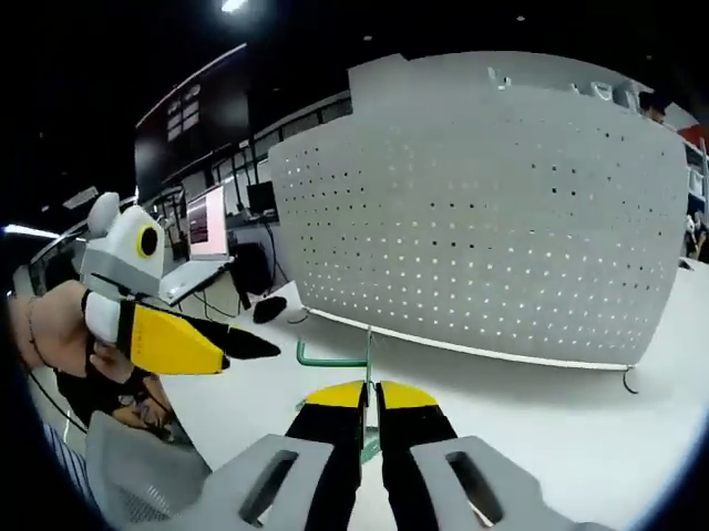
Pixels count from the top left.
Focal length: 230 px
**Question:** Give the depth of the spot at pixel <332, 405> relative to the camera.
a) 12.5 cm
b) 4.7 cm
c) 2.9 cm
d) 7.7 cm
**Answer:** d

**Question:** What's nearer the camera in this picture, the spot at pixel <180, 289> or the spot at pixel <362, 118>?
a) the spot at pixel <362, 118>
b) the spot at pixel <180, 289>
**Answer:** a

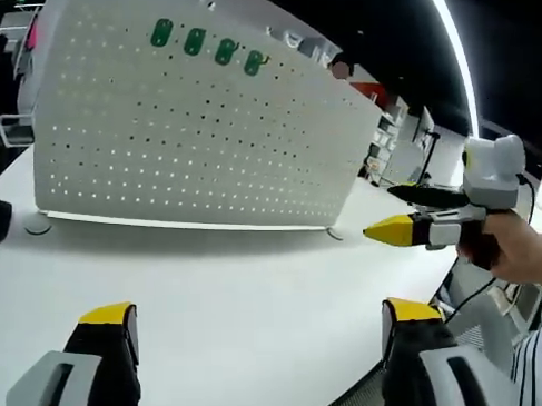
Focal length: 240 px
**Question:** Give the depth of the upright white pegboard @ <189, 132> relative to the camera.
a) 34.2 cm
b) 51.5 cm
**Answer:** a

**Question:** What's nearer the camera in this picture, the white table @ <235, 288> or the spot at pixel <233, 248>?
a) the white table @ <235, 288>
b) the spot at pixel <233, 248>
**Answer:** a

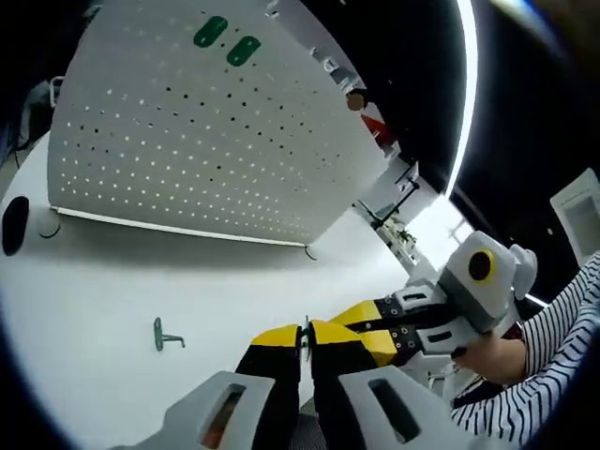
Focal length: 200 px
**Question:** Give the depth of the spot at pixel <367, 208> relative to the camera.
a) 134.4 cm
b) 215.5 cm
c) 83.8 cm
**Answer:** b

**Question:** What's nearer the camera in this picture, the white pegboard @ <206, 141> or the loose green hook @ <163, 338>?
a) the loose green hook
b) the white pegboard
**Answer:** a

